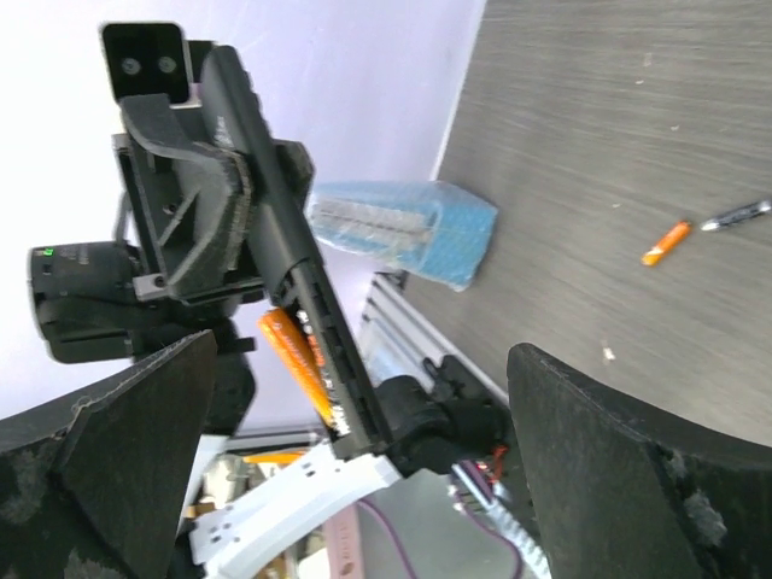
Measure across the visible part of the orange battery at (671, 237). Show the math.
Real size ≈ 4.2 cm
Endpoints: (646, 264), (687, 222)
Size in the image = √((687 − 646)² + (264 − 222)²) = 59 px
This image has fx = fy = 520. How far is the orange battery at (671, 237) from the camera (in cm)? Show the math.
Depth = focal length × real size ÷ size in the image = 520 × 4.2 ÷ 59 = 37.0 cm
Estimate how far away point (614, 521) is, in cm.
8.5
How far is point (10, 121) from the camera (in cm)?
52.6
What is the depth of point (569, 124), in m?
0.49
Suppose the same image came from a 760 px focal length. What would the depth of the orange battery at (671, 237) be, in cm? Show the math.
Depth = focal length × real size ÷ size in the image = 760 × 4.2 ÷ 59 = 54.1 cm
